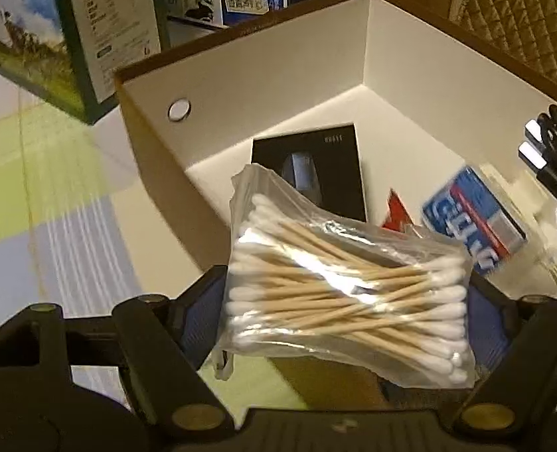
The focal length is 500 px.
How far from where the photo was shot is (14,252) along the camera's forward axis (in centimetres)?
36.5

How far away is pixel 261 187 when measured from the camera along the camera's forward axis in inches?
6.24

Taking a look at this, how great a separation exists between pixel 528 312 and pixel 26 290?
35.0 centimetres

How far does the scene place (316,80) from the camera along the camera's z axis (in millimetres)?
431

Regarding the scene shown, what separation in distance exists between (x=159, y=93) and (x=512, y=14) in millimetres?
641

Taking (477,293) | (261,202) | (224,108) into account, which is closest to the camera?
(477,293)

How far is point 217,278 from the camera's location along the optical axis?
13.8 cm

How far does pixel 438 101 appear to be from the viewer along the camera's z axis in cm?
39.9

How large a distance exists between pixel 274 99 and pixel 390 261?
305mm

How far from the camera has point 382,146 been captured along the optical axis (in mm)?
421

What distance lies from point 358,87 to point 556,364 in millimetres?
433

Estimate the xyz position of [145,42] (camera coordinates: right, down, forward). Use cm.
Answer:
(-13.8, -17.9, 46.2)

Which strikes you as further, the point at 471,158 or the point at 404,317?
the point at 471,158

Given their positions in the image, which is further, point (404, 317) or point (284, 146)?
point (284, 146)

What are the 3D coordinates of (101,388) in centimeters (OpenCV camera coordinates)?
(-11.5, 10.6, 29.3)

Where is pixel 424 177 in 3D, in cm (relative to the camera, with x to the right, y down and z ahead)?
(12.1, -3.9, 39.7)

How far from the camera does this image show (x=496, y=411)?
0.06m

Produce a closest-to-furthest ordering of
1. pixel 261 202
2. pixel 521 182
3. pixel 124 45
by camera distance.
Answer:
pixel 261 202, pixel 521 182, pixel 124 45

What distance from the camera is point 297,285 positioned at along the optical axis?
13.9 centimetres

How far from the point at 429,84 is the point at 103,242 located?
0.30 meters

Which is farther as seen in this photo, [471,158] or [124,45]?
[124,45]

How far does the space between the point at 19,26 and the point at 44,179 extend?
0.15m

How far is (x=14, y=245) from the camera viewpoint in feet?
1.21
